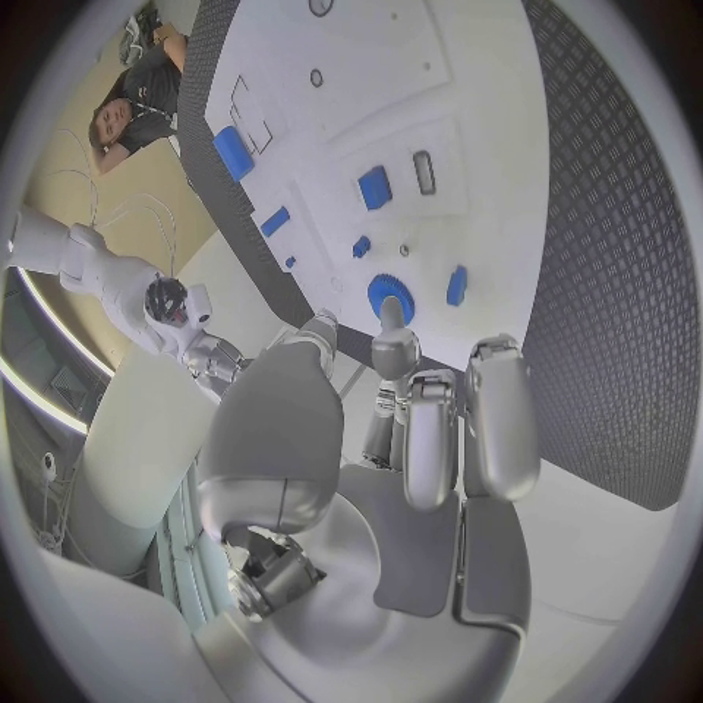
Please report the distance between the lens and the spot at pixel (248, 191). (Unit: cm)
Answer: 26.5
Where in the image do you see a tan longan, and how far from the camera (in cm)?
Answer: Not in view.
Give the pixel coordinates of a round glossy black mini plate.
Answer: Not in the image.
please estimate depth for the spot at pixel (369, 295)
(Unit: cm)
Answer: 23.9
